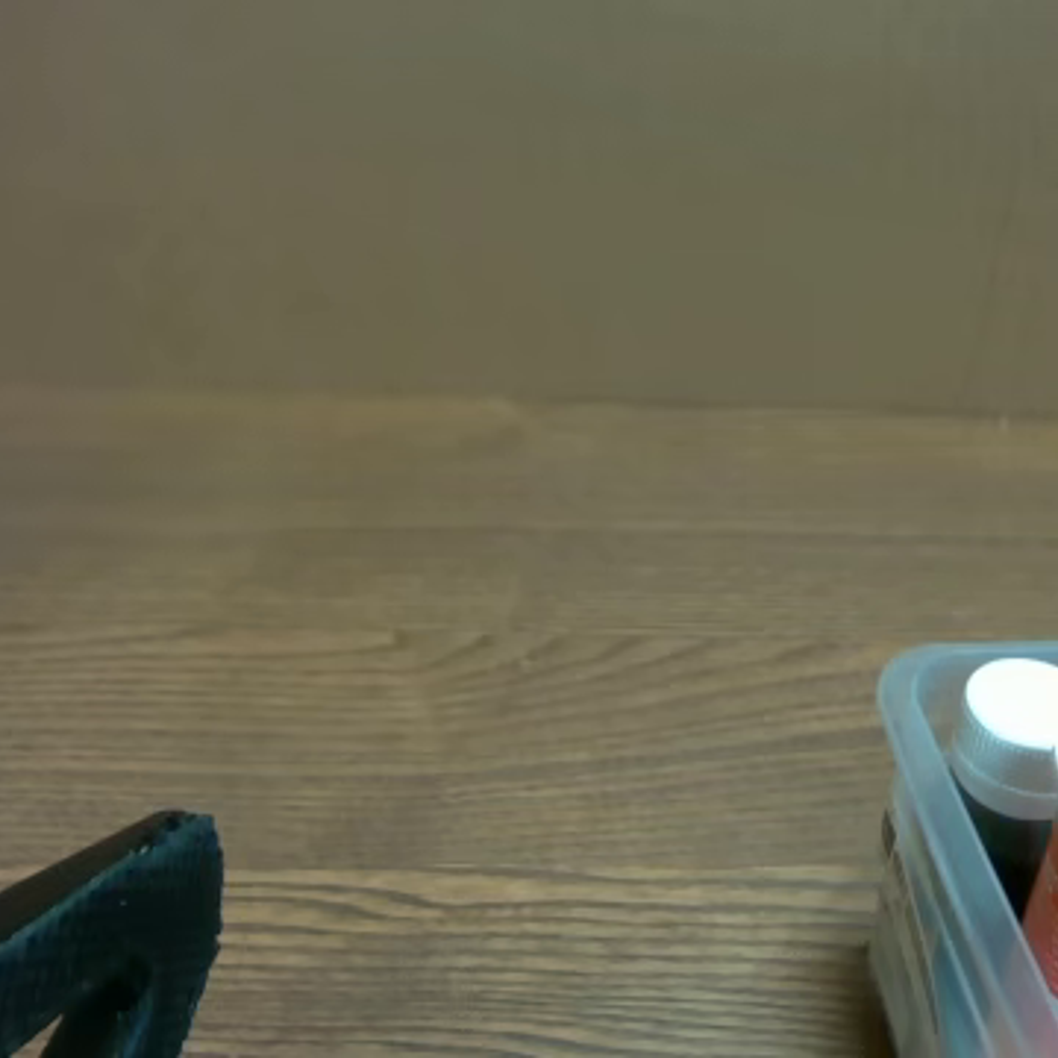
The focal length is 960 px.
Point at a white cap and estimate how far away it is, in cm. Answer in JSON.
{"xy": [1033, 700], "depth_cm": 20.2}
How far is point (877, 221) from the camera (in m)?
0.57
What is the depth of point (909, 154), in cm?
55.1
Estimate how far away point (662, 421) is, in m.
0.60
